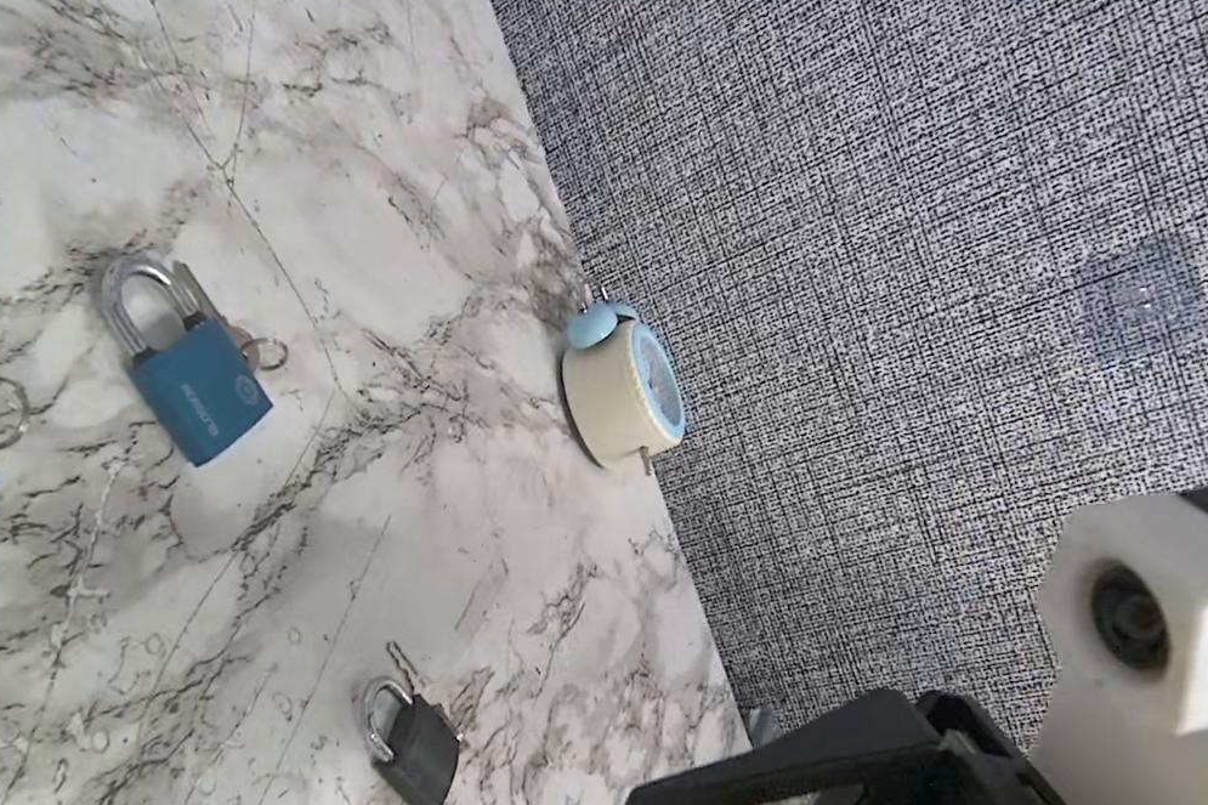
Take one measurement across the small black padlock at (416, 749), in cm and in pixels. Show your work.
Physical span ≈ 4.7 cm
Endpoints: (362, 695), (451, 784)
Span in the image = √((451 − 362)² + (784 − 695)²) = 126 px
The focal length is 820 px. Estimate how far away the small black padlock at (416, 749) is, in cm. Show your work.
Depth = focal length × physical span ÷ span in the image = 820 × 4.7 ÷ 126 = 30.6 cm
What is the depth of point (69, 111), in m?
0.261
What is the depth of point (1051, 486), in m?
0.590
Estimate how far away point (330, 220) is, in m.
0.365
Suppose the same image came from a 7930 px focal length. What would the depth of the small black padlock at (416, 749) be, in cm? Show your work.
Depth = focal length × physical span ÷ span in the image = 7930 × 4.7 ÷ 126 = 295.8 cm
